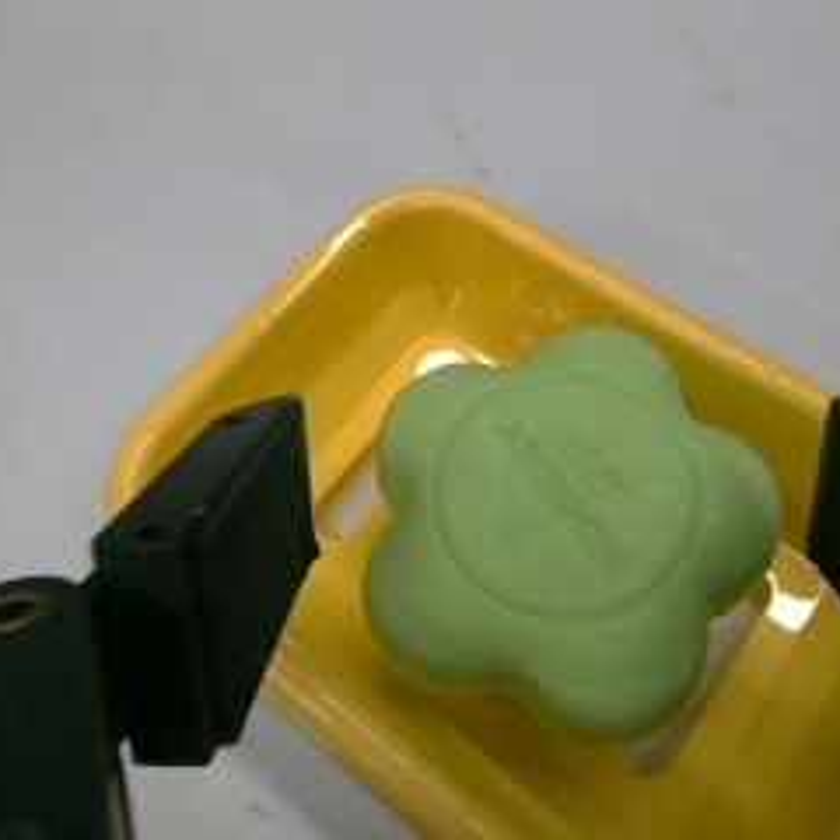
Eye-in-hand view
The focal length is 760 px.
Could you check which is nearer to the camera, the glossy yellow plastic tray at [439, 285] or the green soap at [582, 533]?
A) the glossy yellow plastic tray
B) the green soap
B
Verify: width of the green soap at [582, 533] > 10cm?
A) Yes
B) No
B
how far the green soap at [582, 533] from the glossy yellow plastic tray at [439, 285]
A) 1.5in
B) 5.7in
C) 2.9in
C
